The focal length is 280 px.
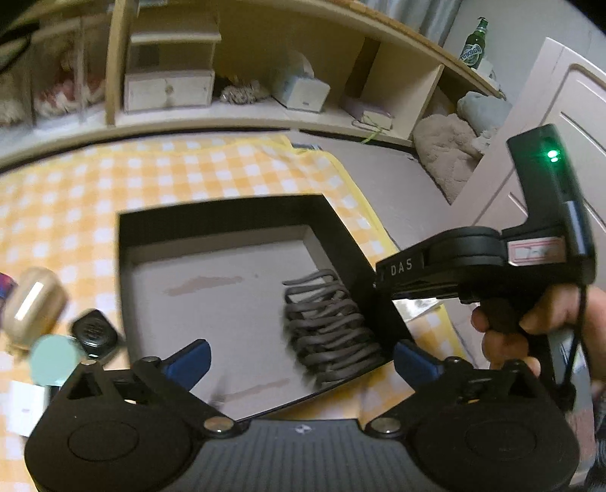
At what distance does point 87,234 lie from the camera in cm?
23.3

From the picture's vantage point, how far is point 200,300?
0.801 feet

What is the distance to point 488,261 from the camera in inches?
4.28

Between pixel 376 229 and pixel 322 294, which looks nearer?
pixel 322 294

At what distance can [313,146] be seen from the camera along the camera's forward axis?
1.570 ft

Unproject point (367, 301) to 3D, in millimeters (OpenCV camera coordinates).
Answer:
(57, 21, 242)

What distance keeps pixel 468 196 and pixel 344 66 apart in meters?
0.595

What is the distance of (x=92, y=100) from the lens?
0.341 metres

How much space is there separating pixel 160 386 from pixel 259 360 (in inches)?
6.22

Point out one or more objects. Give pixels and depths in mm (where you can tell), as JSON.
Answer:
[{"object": "black open box", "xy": [227, 212], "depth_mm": 250}, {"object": "cream case", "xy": [32, 307]}, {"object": "black smartwatch", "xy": [93, 335], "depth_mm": 180}, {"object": "yellow checked mat", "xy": [189, 170], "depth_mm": 334}, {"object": "white card", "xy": [23, 413]}]

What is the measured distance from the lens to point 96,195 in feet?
0.842

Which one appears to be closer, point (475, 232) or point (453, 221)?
point (475, 232)

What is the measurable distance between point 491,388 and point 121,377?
0.125 m

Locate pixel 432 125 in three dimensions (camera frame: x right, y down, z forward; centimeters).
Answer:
(32.3, -37.7, 57.7)

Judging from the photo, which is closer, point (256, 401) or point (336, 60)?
point (256, 401)

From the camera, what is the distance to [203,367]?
0.414ft

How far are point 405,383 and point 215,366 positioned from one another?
180 mm

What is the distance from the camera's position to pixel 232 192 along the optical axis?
0.338 m
